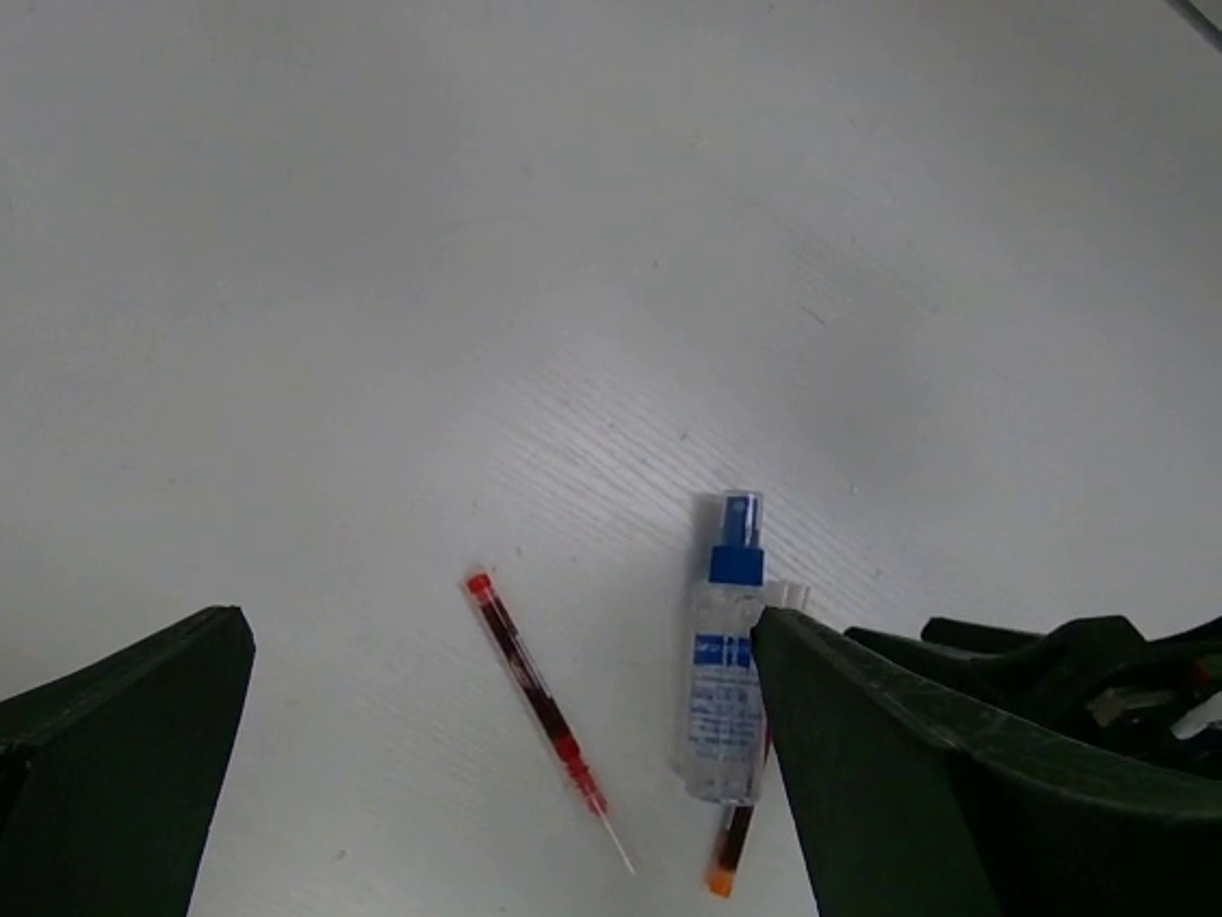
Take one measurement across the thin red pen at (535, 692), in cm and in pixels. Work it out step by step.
Actual size ≈ 14.5 cm
Edges: (474, 576), (631, 873)
Size in pixels = √((631 - 474)² + (873 - 576)²) = 336 px
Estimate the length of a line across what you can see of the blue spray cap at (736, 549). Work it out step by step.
Actual size ≈ 3.9 cm
Edges: (736, 493), (736, 584)
Size in pixels = 584 - 493 = 91 px
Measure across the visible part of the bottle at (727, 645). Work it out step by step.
Actual size ≈ 13.0 cm
Edges: (719, 802), (735, 492)
Size in pixels = √((735 - 719)² + (802 - 492)²) = 310 px
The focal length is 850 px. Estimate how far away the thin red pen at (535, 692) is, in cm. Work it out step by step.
Depth = focal length · actual size / size in pixels = 850 · 14.5 / 336 = 36.7 cm
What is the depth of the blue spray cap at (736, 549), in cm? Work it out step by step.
Depth = focal length · actual size / size in pixels = 850 · 3.9 / 91 = 36.4 cm
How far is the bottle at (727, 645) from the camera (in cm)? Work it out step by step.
Depth = focal length · actual size / size in pixels = 850 · 13.0 / 310 = 35.6 cm
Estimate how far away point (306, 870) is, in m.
0.329
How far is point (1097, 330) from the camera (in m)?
0.434
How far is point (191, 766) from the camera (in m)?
0.125
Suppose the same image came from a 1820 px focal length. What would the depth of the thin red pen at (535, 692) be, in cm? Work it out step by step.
Depth = focal length · actual size / size in pixels = 1820 · 14.5 / 336 = 78.5 cm
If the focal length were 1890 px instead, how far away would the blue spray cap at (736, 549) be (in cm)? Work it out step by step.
Depth = focal length · actual size / size in pixels = 1890 · 3.9 / 91 = 81.0 cm
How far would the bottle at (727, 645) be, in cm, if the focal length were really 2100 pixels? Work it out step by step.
Depth = focal length · actual size / size in pixels = 2100 · 13.0 / 310 = 88.1 cm
